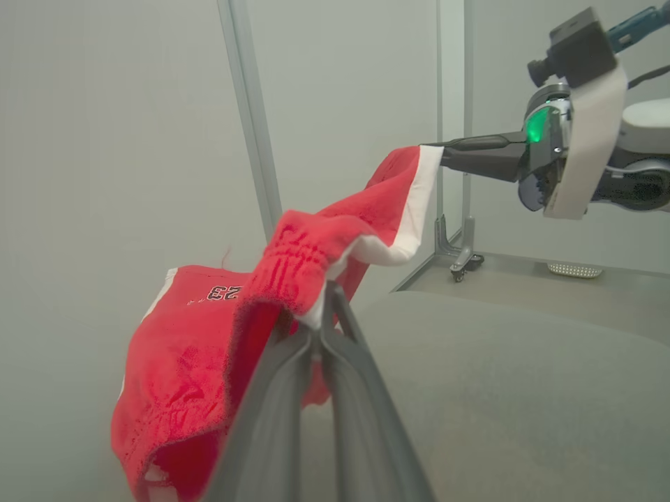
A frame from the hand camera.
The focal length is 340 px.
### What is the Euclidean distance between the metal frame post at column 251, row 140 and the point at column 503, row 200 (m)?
The distance is about 1.05 metres.

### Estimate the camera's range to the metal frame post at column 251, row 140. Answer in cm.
That's 70 centimetres.

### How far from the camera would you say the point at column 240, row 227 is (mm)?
709 millimetres or so.

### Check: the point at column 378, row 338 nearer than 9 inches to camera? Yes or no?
no

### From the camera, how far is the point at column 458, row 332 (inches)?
21 inches, roughly.

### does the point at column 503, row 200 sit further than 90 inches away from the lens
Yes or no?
no

